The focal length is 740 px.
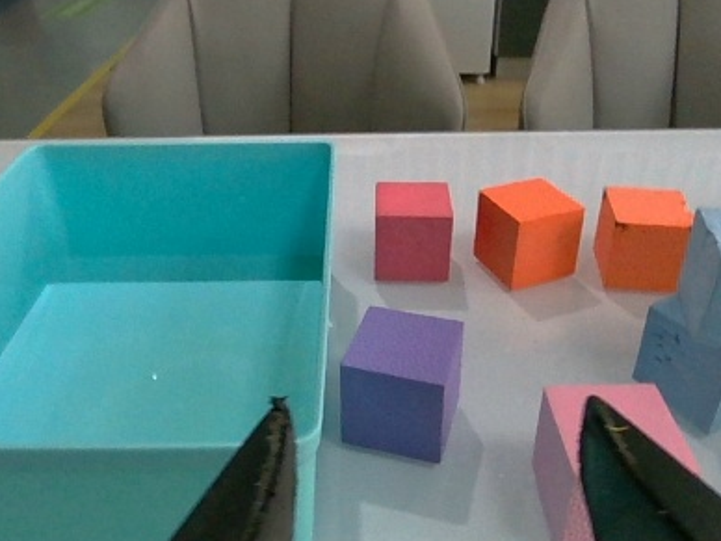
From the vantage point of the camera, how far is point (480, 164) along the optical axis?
0.80 meters

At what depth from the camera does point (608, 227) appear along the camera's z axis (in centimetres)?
56.9

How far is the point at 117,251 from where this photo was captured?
61.1 cm

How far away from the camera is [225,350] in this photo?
51.8cm

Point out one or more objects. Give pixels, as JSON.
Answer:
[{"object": "turquoise bin", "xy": [36, 502]}]

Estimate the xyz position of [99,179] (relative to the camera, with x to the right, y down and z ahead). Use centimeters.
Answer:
(-20.6, -7.2, 57.8)

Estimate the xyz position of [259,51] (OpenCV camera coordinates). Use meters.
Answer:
(-0.143, -0.310, 1.033)

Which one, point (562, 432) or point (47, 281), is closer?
point (562, 432)

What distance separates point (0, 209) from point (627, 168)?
60.6 cm

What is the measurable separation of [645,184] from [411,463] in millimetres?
458

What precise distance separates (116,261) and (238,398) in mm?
203

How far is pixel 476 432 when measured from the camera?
45.1 cm

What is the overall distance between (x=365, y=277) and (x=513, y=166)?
27.5 centimetres

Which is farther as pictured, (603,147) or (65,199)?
(603,147)

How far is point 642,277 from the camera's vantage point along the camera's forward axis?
0.57m

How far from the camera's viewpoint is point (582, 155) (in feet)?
2.68

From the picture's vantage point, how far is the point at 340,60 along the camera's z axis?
1015mm

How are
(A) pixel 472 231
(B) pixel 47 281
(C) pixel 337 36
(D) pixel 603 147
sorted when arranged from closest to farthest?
(B) pixel 47 281, (A) pixel 472 231, (D) pixel 603 147, (C) pixel 337 36
